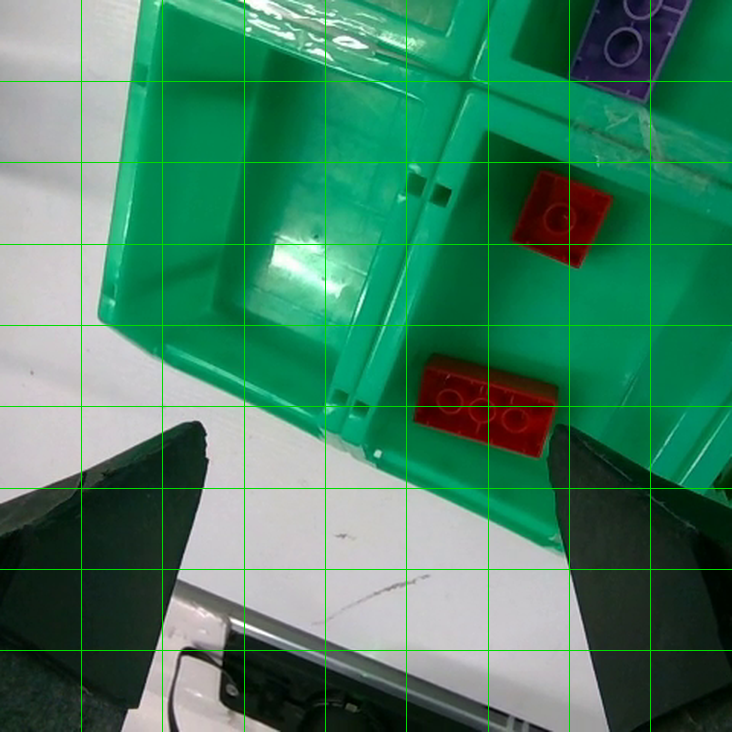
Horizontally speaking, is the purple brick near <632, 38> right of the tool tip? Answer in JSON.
{"estimate": true}
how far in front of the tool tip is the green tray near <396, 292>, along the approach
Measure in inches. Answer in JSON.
{"estimate_in": 3.1}
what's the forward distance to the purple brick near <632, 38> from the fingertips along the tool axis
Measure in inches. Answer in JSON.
{"estimate_in": 5.9}
